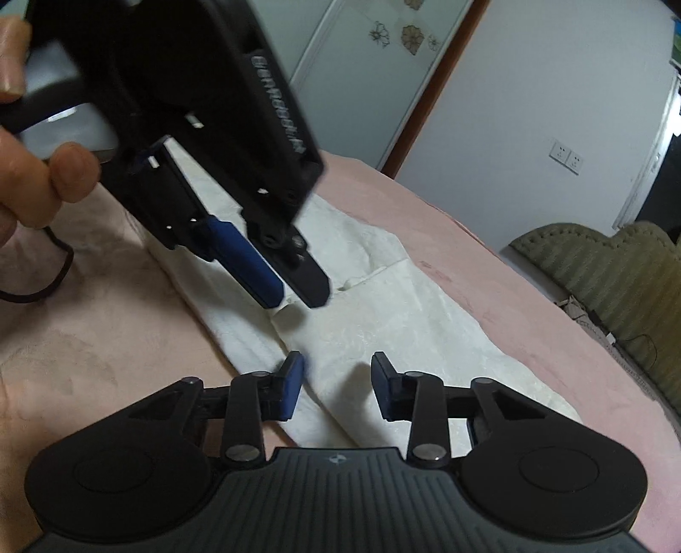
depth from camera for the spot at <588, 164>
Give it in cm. 108.5
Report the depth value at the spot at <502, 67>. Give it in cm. 121.8
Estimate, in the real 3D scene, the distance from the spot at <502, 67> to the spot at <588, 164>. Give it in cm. 67.7
